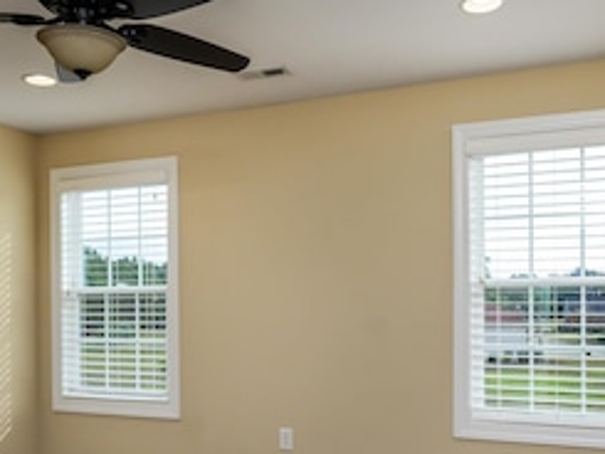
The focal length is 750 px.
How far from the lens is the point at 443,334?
420 centimetres

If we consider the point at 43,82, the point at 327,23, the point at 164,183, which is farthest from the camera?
the point at 164,183

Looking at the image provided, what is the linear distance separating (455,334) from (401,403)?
0.50 meters

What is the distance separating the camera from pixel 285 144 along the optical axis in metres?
4.68

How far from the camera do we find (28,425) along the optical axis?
503 centimetres

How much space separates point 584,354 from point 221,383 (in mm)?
2123

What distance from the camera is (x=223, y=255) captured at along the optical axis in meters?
4.76

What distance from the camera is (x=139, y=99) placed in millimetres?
4554

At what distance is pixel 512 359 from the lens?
4.11 meters

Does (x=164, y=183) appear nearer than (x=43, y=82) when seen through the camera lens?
No

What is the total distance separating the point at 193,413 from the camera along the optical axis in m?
4.71

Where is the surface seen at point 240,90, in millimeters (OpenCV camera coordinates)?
(-371, -768, 4425)

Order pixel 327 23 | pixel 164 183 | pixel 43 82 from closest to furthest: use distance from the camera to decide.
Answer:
pixel 327 23
pixel 43 82
pixel 164 183

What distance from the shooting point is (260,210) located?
15.4ft

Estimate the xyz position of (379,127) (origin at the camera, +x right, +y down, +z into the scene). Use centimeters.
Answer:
(42, -55, 448)

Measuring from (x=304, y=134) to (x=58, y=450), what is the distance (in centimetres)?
280

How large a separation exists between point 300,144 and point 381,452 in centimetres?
190

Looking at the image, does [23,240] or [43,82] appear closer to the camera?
[43,82]

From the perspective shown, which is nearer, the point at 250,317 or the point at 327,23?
the point at 327,23

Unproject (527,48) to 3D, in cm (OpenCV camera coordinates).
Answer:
(107, -84, 390)

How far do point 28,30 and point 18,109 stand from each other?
1.45 meters

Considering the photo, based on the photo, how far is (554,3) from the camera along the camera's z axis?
3.37m

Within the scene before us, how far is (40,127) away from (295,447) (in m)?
2.78
